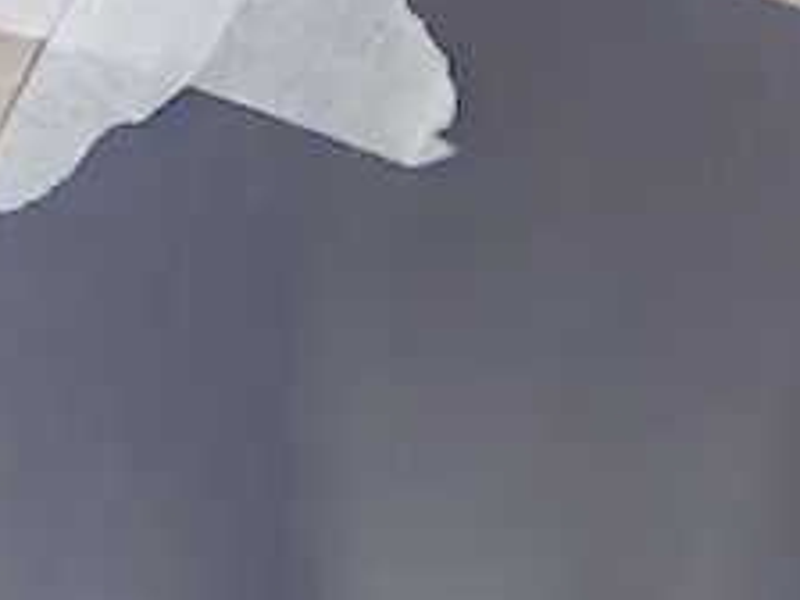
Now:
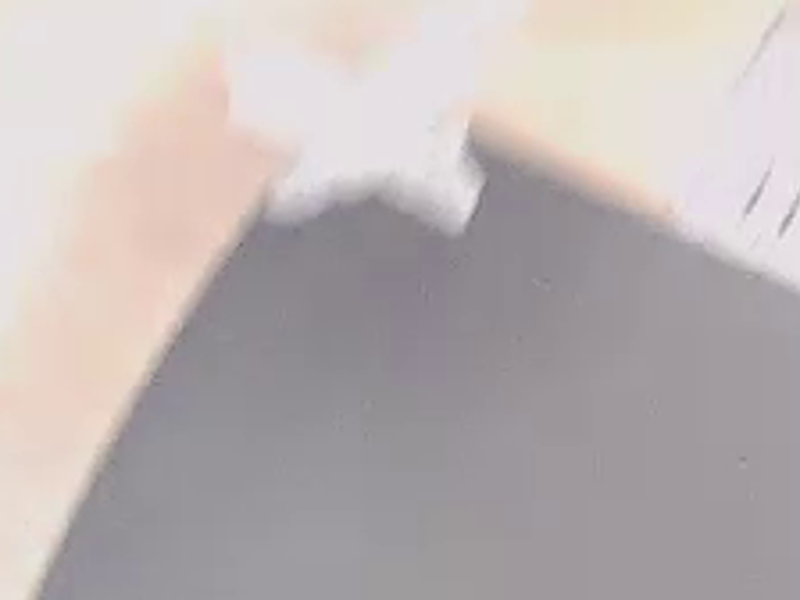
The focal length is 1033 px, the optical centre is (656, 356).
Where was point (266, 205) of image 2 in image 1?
out of view
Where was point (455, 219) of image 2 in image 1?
[425, 122]
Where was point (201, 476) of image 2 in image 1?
out of view
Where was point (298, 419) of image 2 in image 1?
out of view
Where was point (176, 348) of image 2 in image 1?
out of view
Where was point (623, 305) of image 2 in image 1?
out of view
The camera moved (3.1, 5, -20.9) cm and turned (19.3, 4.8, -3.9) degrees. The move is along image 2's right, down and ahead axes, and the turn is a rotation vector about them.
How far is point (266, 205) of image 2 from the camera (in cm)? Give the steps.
In image 1: out of view, so can't triangulate
Estimated depth ~ 30.2 cm
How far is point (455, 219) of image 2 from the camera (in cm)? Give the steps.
In image 1: (425, 122)
Lens distortion: too large to triangulate
Estimated depth ~ 30.8 cm
